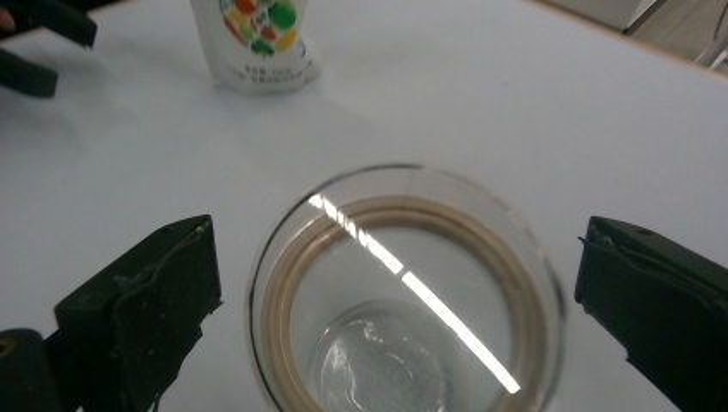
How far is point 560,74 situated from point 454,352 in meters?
0.25

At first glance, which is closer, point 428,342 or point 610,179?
point 428,342

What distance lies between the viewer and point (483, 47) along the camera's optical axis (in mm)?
335

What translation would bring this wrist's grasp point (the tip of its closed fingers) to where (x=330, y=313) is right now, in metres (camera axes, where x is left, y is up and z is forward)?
(0.026, -0.050, 0.083)

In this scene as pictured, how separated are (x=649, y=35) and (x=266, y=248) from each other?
6.161 feet

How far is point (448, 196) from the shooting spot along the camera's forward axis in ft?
0.78

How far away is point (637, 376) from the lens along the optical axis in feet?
0.58

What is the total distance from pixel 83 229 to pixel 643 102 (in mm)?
406

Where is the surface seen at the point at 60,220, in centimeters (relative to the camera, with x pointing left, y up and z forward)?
(18.9, -0.9, 23.1)

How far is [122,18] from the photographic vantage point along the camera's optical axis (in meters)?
0.37

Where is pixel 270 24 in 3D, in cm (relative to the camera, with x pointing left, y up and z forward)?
(6.1, 11.8, 24.3)

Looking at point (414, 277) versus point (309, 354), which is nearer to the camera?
point (309, 354)

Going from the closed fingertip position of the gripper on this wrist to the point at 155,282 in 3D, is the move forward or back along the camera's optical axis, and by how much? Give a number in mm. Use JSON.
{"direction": "back", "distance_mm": 47}

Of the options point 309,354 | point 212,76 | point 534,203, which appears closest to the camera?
point 309,354

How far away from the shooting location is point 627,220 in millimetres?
226

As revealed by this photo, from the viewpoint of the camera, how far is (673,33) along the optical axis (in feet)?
4.85

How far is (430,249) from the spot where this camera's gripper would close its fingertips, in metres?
0.11

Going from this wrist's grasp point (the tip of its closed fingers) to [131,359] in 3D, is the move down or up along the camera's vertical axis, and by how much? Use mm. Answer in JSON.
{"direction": "down", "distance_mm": 19}

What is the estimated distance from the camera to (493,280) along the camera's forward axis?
0.20 meters

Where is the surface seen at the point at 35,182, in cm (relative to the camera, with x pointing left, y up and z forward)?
(22.1, 1.5, 25.0)

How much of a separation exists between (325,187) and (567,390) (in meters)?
0.17

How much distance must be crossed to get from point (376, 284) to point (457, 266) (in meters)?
0.05

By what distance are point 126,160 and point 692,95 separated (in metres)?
0.43

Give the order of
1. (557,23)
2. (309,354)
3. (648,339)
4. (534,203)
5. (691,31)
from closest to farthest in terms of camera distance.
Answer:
(648,339)
(309,354)
(534,203)
(557,23)
(691,31)

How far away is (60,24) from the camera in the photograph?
0.953ft

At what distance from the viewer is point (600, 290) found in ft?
0.26

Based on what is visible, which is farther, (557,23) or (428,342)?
(557,23)
